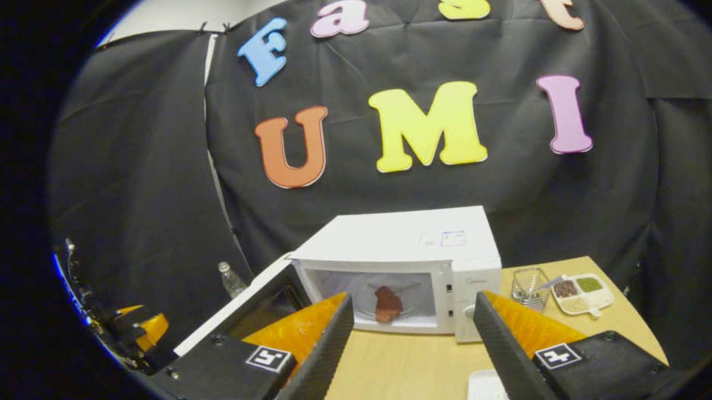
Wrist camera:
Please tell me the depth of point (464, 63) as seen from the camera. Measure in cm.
Somewhere near 63.7 centimeters.

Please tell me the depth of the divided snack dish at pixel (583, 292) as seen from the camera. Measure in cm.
Somewhere near 36.6 centimeters.

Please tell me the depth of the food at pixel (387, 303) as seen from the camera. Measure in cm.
Somewhere near 56.0 centimeters.

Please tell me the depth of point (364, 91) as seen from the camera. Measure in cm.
Somewhere near 76.1 centimeters.

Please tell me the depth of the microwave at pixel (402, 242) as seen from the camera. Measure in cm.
Somewhere near 48.8 centimeters.

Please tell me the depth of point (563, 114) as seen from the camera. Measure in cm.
Somewhere near 52.3 centimeters.

